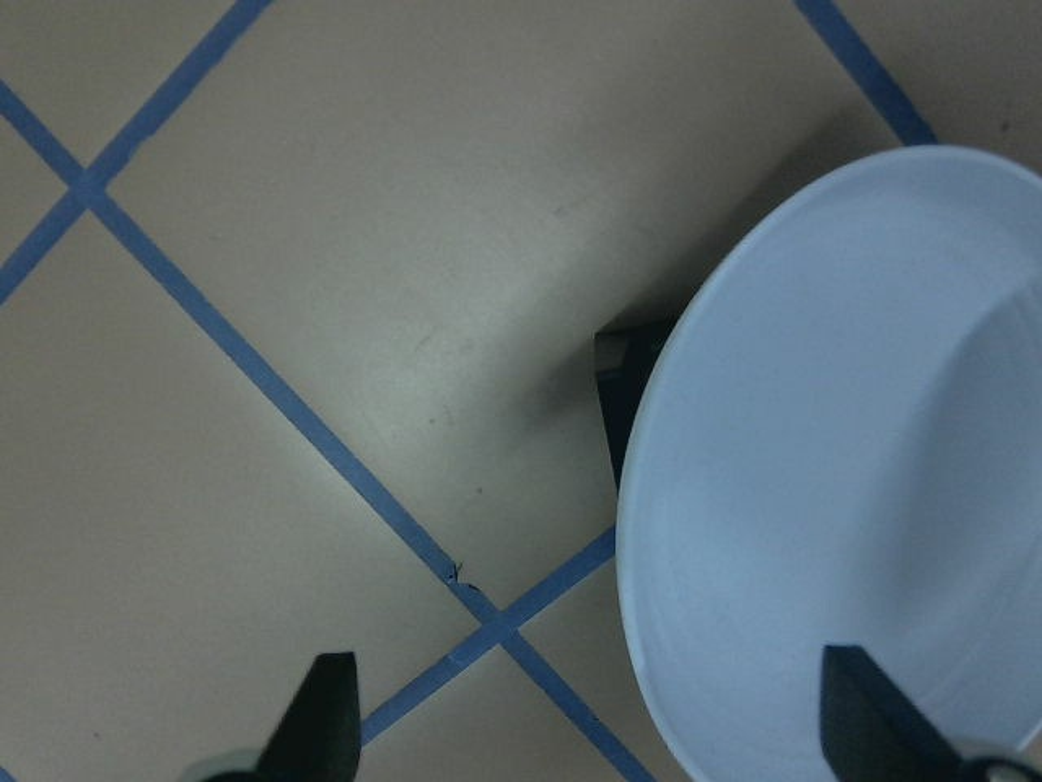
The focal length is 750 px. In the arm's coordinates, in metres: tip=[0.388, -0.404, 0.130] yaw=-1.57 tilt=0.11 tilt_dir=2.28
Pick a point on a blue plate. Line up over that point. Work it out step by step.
Blue plate: pixel (847, 473)
Going straight down, the gripper lands at: (587, 477)
Gap right in the image ≈ 0.087 m
Gap up in the image ≈ 0.011 m
Image right, in the arm's axes = (cos(yaw), sin(yaw)) = (cos(-1.57), sin(-1.57)) = (0.001, -1.000)
Image up, in the arm's axes = (-sin(yaw), cos(yaw)) = (1.000, 0.001)
Move = gap right · image right + gap up · image up = 0.087 · (0.001, -1.000) + 0.011 · (1.000, 0.001) = (0.011, -0.087) m
Goal = tip + move = (0.388, -0.404) + (0.011, -0.087) = (0.399, -0.491) m
Length of the move = √(0.011² + (-0.087)²) = 0.088 m
Lined up before the move (within 0.02 m)? 0.088 ≥ 0.02, so no
